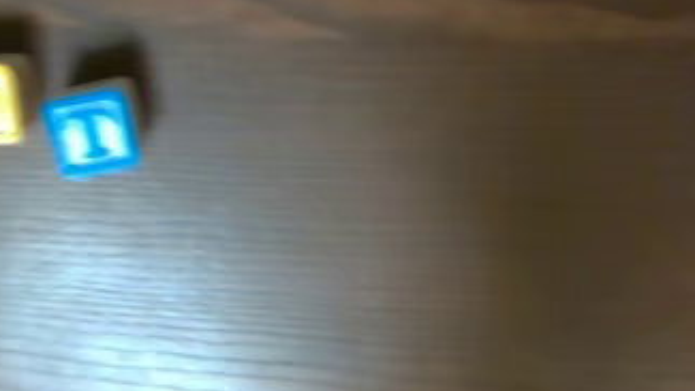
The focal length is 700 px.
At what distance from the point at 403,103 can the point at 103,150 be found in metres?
0.12

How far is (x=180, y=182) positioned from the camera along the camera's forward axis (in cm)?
29.4

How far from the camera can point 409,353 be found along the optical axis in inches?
13.30

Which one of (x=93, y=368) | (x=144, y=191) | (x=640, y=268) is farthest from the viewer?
(x=640, y=268)

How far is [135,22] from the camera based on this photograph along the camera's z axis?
27.2cm

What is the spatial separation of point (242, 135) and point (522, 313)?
0.511 ft

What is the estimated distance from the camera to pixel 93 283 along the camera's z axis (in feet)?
0.99

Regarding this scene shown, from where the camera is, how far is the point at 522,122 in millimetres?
312

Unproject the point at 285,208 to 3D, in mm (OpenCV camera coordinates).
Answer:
(-28, 6, 306)

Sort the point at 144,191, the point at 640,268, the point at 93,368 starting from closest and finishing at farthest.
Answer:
1. the point at 144,191
2. the point at 93,368
3. the point at 640,268

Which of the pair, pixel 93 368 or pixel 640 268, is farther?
pixel 640 268

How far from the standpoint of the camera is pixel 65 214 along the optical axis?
0.29 meters

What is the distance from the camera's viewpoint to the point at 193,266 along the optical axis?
1.007ft

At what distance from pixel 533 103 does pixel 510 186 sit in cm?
3.6

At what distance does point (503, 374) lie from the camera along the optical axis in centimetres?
35.0

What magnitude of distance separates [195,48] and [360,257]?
117 millimetres

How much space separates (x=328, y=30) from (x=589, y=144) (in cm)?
12.2

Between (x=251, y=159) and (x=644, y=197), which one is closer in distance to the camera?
(x=251, y=159)

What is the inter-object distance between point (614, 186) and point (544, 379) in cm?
9.8

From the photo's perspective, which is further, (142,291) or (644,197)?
(644,197)

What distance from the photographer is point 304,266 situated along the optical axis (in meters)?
0.32

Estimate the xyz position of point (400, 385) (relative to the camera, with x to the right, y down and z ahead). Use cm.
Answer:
(2.5, 9.3, 34.3)

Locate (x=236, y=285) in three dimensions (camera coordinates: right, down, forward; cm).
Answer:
(-5.1, 4.1, 31.3)
